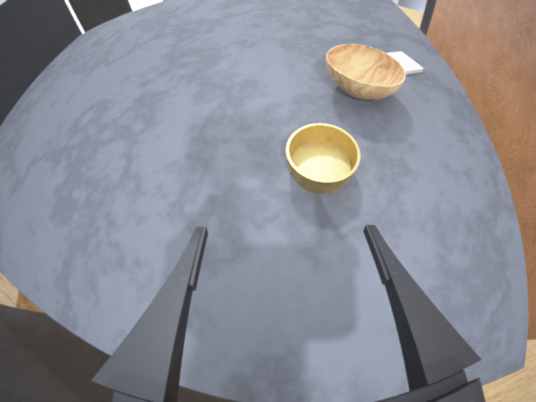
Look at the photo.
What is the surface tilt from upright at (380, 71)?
37 deg
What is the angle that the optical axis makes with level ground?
63 deg
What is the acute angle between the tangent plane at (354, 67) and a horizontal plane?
46 deg
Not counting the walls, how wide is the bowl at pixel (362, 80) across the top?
10.0 cm
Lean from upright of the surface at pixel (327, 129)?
4 deg
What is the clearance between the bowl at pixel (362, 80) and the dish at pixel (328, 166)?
6.5 cm
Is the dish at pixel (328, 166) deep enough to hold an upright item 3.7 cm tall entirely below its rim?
no
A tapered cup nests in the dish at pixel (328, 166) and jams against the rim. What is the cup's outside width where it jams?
6.3 cm
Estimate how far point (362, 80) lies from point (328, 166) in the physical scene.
17.1 cm
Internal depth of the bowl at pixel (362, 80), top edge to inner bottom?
4.3 cm
